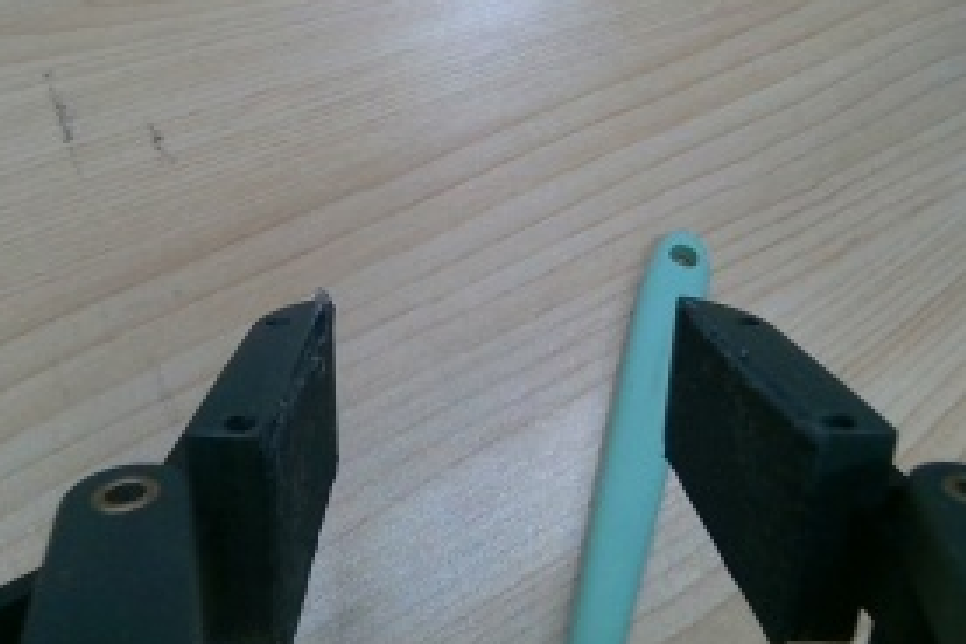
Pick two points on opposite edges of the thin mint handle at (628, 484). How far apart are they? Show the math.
True size ≈ 1.3 cm
Opposite edges: (597, 478), (662, 492)
Apparent size = sqrt((662 - 597)^2 + (492 - 478)^2) = 66 px
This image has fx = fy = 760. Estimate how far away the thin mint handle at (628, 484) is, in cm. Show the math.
Depth = focal length * true size / apparent size = 760 * 1.3 / 66 = 15.0 cm
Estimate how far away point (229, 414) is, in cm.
7.7
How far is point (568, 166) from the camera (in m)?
0.203
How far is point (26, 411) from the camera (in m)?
0.162
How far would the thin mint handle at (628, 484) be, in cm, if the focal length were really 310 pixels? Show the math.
Depth = focal length * true size / apparent size = 310 * 1.3 / 66 = 6.1 cm
